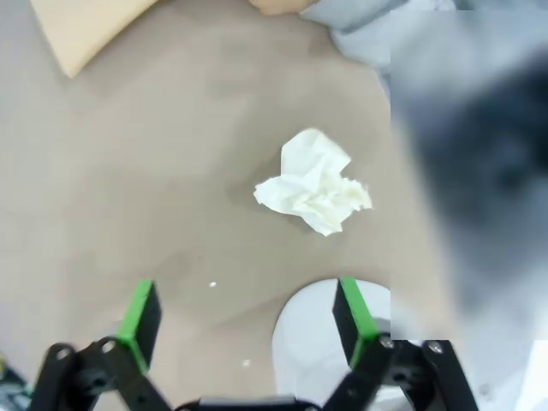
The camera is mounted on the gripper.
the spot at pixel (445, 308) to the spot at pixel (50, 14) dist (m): 0.512
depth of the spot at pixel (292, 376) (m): 0.223
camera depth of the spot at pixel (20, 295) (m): 0.268
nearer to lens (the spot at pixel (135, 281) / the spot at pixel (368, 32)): spot at pixel (368, 32)
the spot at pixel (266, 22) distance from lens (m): 0.208
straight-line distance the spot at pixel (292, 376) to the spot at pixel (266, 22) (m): 0.276
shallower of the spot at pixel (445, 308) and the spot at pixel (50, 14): spot at pixel (50, 14)
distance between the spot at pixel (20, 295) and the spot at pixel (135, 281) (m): 0.169
